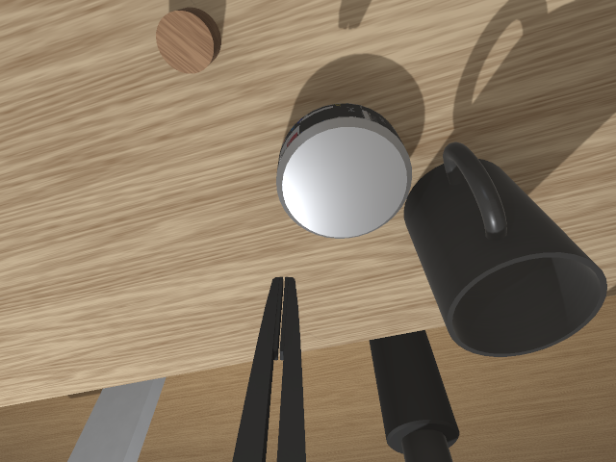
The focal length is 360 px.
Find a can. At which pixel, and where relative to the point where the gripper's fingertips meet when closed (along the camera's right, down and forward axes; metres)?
[343, 171], offset (0.032, -0.060, 0.046)

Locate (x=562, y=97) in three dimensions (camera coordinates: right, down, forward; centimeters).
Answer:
(16.0, -8.4, 22.7)

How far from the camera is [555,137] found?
242 mm

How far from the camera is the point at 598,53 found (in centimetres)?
21.2

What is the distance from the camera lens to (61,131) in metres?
0.238

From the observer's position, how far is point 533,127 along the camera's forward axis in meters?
0.238

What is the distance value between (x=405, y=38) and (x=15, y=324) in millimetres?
418

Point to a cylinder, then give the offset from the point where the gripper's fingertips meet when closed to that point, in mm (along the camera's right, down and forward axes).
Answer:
(188,39), offset (-51, -124, 17)

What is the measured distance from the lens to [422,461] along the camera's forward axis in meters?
0.408

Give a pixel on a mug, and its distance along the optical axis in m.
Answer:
(470, 253), 0.186 m

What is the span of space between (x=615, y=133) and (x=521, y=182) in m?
0.062

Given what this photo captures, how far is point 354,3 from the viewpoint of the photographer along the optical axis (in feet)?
0.646

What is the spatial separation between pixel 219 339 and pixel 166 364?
0.076 m

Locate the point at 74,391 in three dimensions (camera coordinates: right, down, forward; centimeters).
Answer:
(-26.9, 18.5, 41.6)

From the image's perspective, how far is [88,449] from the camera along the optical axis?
1.116 meters

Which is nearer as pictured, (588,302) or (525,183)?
(588,302)

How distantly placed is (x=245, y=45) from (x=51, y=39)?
0.364ft

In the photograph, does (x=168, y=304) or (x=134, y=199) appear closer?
(x=134, y=199)

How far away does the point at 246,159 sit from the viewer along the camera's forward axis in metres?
0.250

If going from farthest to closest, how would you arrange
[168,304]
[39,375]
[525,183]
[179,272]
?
[39,375] > [168,304] > [179,272] > [525,183]
